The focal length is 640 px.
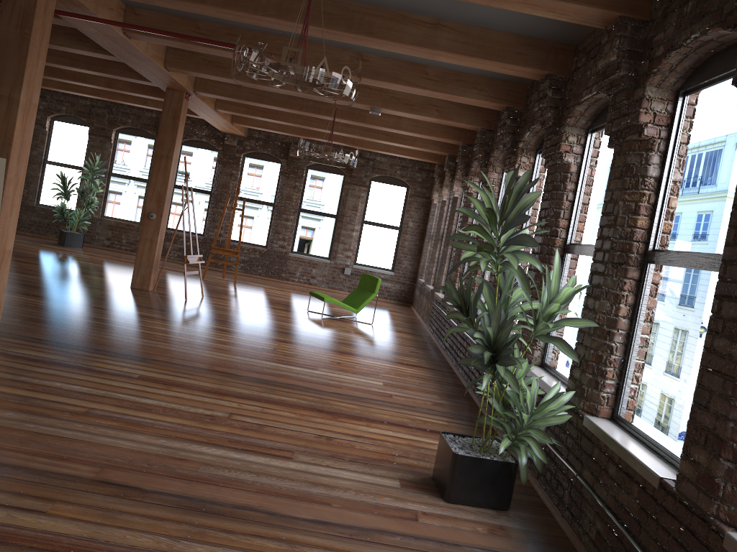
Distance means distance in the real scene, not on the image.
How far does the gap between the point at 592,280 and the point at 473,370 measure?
10.3 feet

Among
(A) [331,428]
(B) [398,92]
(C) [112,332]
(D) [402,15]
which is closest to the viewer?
(A) [331,428]

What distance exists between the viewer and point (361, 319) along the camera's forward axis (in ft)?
36.1

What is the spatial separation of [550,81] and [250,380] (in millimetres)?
3705

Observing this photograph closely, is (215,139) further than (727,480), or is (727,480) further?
(215,139)

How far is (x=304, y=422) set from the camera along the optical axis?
4.88m

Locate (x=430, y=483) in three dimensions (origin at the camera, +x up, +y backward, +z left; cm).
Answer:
(-154, -414, -40)

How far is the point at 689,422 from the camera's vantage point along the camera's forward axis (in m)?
2.75

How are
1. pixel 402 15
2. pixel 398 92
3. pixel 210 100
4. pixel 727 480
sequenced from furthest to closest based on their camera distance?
pixel 210 100 > pixel 398 92 > pixel 402 15 > pixel 727 480

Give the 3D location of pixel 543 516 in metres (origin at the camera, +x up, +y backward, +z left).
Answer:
(-1.67, -3.94, -1.08)

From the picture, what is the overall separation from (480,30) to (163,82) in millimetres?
5488

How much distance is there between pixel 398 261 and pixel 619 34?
10.9 m

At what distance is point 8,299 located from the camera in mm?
7280

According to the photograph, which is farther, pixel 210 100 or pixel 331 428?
pixel 210 100

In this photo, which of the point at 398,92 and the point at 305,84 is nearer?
the point at 305,84

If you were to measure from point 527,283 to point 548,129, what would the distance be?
231 cm

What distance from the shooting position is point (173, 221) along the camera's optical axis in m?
14.7

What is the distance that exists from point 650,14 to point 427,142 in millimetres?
7361

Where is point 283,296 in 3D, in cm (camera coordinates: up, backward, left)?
(-95, -1209, 162)

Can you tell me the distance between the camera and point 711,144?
11.1ft

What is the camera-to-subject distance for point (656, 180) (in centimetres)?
381

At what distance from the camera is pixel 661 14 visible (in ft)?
12.2

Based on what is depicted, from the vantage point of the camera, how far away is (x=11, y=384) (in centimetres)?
450
